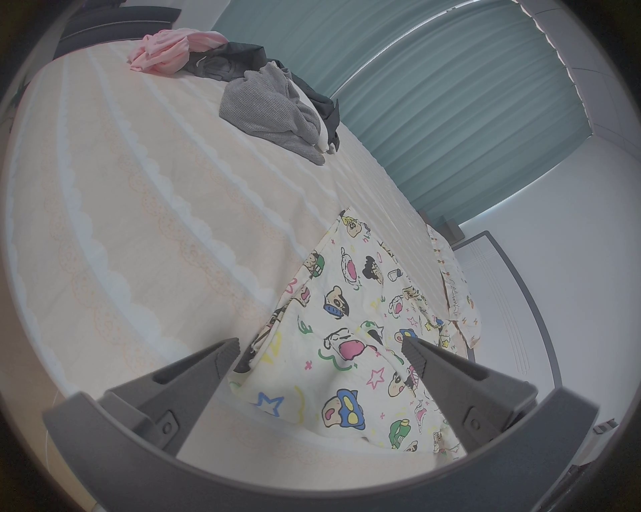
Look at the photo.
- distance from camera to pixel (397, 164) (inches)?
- 50.6 inches.
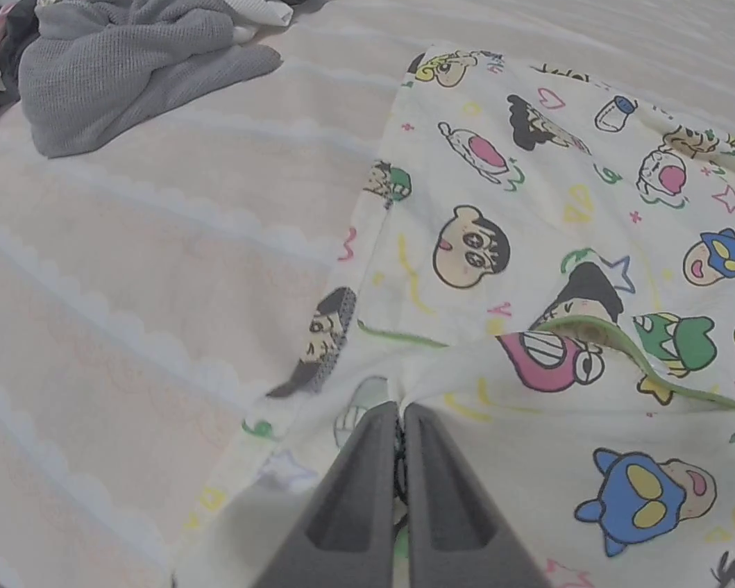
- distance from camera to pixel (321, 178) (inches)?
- 7.8 inches.
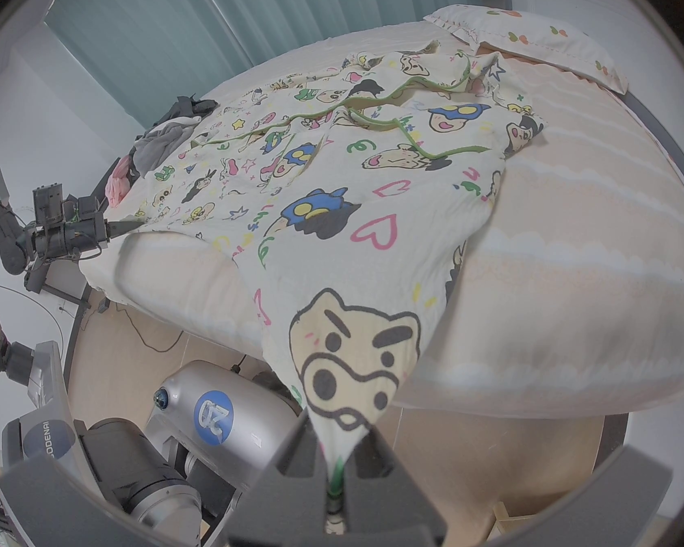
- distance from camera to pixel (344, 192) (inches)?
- 5.1 inches.
